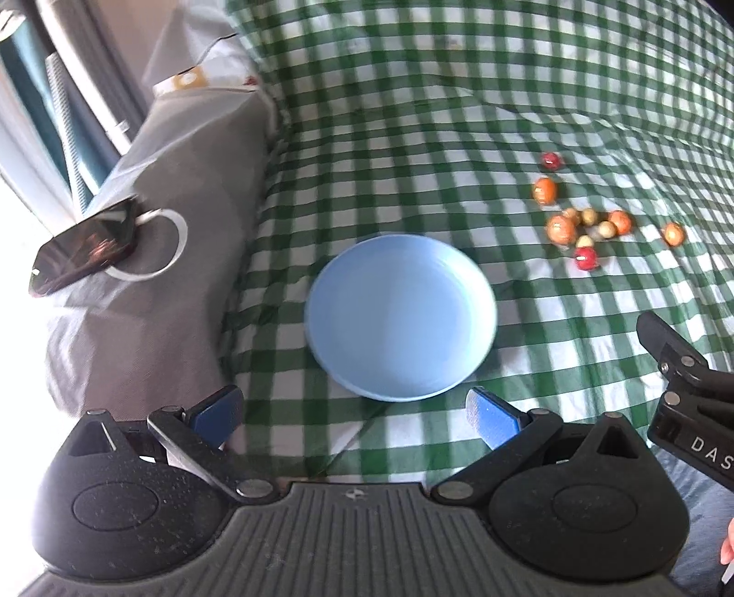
Query: Please tell me the depth of the empty pale-blue round plate as seen from the camera. Report lengths in cm. Answer in a sentence.
Result: Its depth is about 37 cm.
